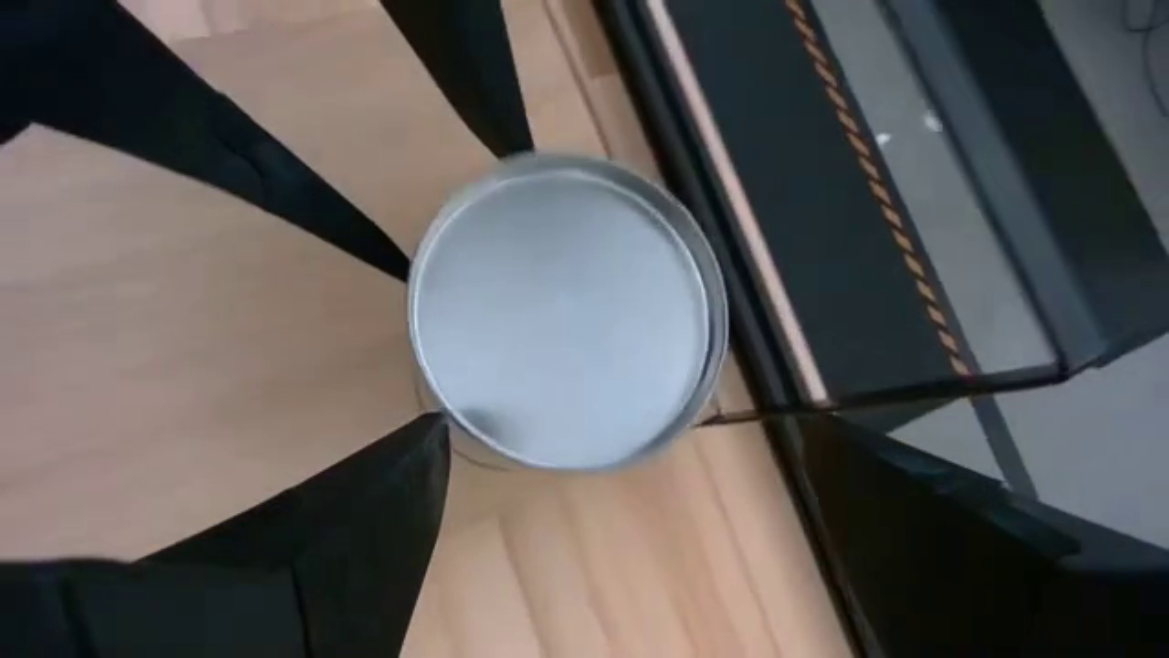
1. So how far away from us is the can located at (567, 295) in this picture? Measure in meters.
0.126 meters.
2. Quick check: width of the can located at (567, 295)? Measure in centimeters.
6.7 centimeters.
